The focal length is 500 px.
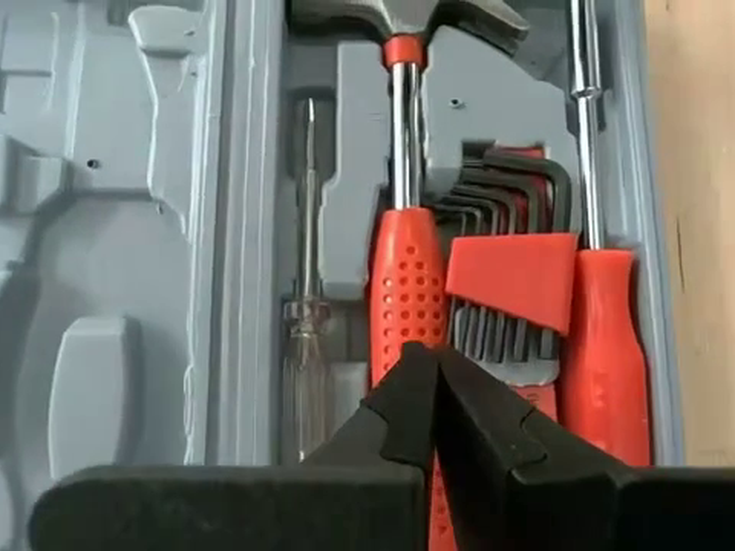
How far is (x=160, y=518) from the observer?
36 mm

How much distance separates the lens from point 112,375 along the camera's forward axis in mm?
137

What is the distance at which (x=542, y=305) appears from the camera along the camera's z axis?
0.132 m

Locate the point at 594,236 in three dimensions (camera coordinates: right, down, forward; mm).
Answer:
(66, -11, 141)

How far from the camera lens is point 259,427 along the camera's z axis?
13.2 cm

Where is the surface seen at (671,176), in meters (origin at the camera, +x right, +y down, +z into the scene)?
(0.110, -0.036, 0.174)

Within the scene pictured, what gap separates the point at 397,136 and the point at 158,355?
0.307 ft

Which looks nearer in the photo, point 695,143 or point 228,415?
point 228,415

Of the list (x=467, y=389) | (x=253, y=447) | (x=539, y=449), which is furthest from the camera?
(x=253, y=447)

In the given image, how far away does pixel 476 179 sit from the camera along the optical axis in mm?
144

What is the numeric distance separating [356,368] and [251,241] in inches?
1.84

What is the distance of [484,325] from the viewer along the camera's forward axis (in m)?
0.136

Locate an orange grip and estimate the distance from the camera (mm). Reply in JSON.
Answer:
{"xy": [405, 262], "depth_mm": 136}

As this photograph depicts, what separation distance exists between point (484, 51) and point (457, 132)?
0.098ft

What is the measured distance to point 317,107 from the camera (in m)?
0.152

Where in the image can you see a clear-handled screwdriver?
(303, 331)

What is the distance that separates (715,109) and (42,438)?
0.248 meters

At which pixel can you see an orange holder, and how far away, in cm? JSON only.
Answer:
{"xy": [512, 283], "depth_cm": 13.3}

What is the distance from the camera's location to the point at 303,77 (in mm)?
154

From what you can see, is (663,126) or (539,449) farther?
(663,126)
